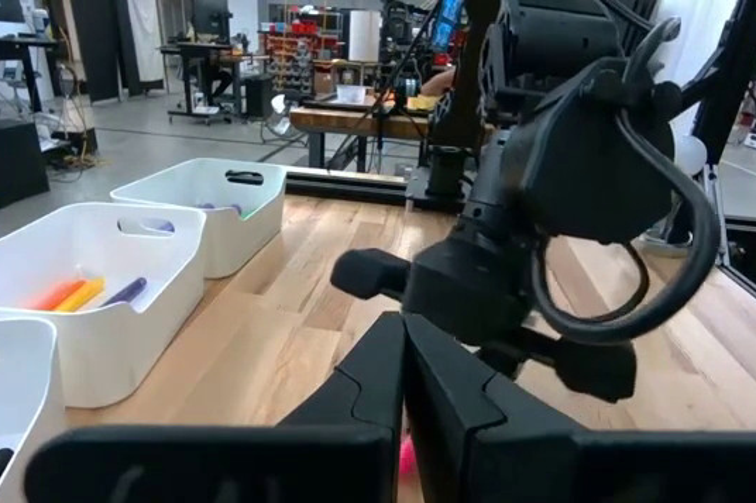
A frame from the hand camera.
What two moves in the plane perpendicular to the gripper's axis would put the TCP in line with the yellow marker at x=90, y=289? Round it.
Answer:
In the end effector's frame, pointing the fingers straight at the yellow marker at x=90, y=289 calls for a shift of 11 inches to the left and 5 inches down.
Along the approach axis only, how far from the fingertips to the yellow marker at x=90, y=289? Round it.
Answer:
Only counting the approach direction, the yellow marker at x=90, y=289 is forward of the fingertip plane by 12 inches.
